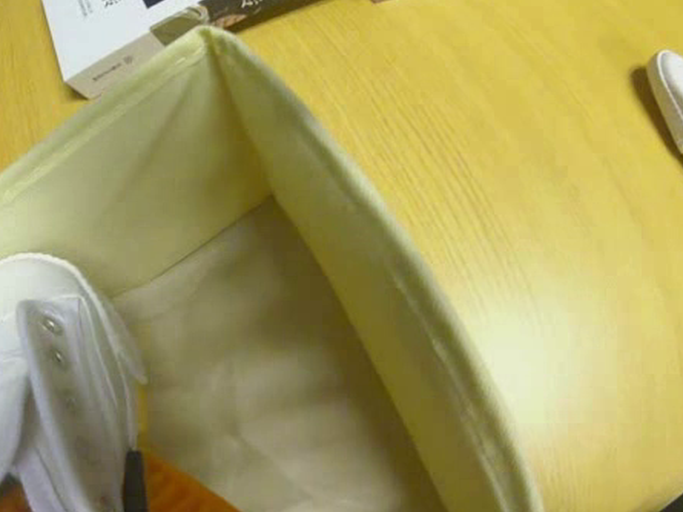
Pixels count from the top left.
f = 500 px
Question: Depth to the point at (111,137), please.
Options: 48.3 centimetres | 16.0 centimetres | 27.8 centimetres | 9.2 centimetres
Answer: 16.0 centimetres

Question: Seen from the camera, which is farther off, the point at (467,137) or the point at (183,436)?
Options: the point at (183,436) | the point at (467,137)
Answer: the point at (467,137)

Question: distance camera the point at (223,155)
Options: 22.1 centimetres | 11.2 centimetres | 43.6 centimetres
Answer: 22.1 centimetres

